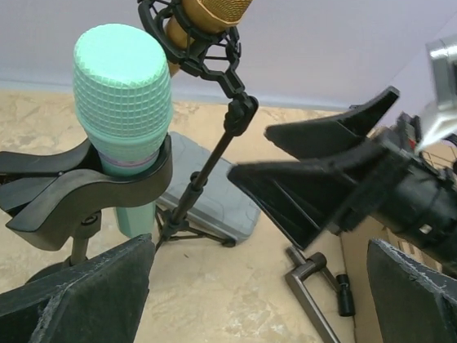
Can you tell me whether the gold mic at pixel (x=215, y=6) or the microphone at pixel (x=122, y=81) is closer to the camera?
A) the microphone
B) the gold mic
A)
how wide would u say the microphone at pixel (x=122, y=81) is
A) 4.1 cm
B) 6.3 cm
A)
